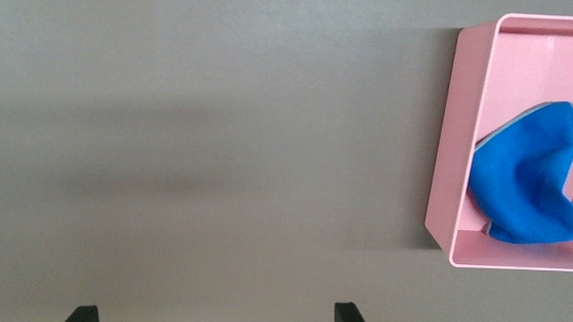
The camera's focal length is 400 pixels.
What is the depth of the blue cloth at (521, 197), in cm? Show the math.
Real span ≈ 18.5 cm
Opposite edges: (521, 115), (521, 243)
Span in the image = 243 − 115 = 128 px
Depth = focal length × real span ÷ span in the image = 400 × 18.5 ÷ 128 = 57.8 cm
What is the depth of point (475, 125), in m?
0.487
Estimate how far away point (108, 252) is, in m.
0.642
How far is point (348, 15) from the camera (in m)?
0.543
